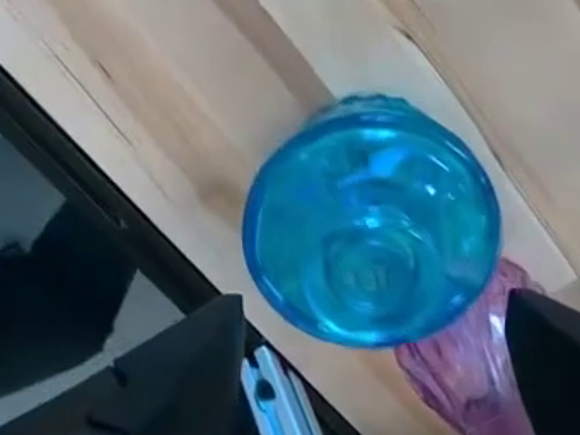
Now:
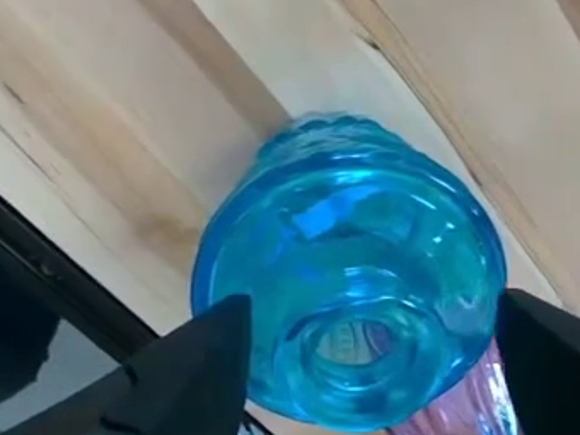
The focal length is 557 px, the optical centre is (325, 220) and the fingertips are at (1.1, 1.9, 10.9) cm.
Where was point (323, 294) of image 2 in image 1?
[345, 223]
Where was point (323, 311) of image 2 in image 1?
[344, 234]
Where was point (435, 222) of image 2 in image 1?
[449, 183]
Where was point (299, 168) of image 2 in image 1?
[332, 126]
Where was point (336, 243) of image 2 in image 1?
[360, 188]
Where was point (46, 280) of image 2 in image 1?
[124, 233]
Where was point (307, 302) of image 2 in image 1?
[332, 229]
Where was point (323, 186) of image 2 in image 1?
[351, 142]
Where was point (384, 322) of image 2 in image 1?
[395, 251]
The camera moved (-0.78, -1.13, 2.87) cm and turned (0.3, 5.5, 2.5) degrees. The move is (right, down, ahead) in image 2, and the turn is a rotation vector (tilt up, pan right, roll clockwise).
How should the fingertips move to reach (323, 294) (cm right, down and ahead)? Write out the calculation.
Match in image 1: (345, 223)
Lens distortion: small
Corrected for the turn = (345, 223) rotated by (-0.3, -5.5, -2.5) degrees = (292, 226)
Shift in y = 226 - 294 = -68 px
Pixels from centre = 226 - 220 = 6 px
Depth = (focal length · move down - pixels from centre · move ahead) / shift = (557 · (-1.13) - 6 · 2.87) / (-68) = (-629.41 - 17.22) / (-68) = -646.63 / (-68) = 9.5 cm
Right of the camera = (x - centre x) · depth / focal length = (323 - 325) · 9.5 / 557 = 0.0 cm
Down from the camera = (y - centre y) · depth / focal length = (294 - 220) · 9.5 / 557 = 1.3 cm
From the fingertips = (right, down, depth) - fingertips = (0.0, 1.3, 9.5) - (1.1, 1.9, 10.9) = (-1.1, -0.6, -1.4) cm
Would the fingertips close on that exact spot? maybe
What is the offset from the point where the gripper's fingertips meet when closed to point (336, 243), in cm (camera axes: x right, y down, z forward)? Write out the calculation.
Match in image 1: (360, 188)
Lens distortion: small
Corrected for the turn = (360, 188) rotated by (-0.3, -5.5, -2.5) degrees = (305, 191)
Shift in y = 191 - 243 = -52 px
Pixels from centre = 191 - 220 = -29 px
Depth = (focal length · move down - pixels from centre · move ahead) / shift = (557 · (-1.13) - (-29) · 2.87) / (-52) = (-629.41 - (-83.23)) / (-52) = -546.18 / (-52) = 10.5 cm
Right of the camera = (x - centre x) · depth / focal length = (336 - 325) · 10.5 / 557 = 0.2 cm
Down from the camera = (y - centre y) · depth / focal length = (243 - 220) · 10.5 / 557 = 0.4 cm
From the fingertips = (right, down, depth) - fingertips = (0.2, 0.4, 10.5) - (1.1, 1.9, 10.9) = (-0.9, -1.5, -0.4) cm
Would the fingertips close on that exact spot? maybe
